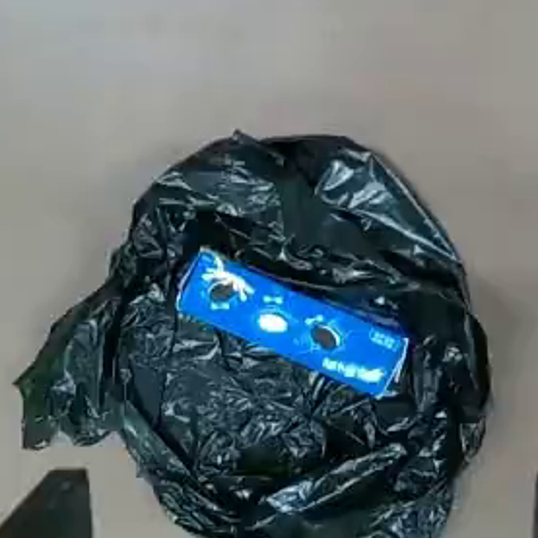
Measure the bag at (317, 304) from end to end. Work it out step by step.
Real span ≈ 35.8 cm
Edge pixels: (185, 530), (396, 171)
Span in the image = √((396 − 185)² + (530 − 171)²) = 416 px
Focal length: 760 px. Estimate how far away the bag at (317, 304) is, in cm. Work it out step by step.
Depth = focal length × real span / span in the image = 760 × 35.8 / 416 = 65.4 cm
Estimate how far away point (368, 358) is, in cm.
58.7
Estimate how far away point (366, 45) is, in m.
0.60
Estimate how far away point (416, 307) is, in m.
0.60
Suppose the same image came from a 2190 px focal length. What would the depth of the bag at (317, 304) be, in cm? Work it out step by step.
Depth = focal length × real span / span in the image = 2190 × 35.8 / 416 = 188.5 cm
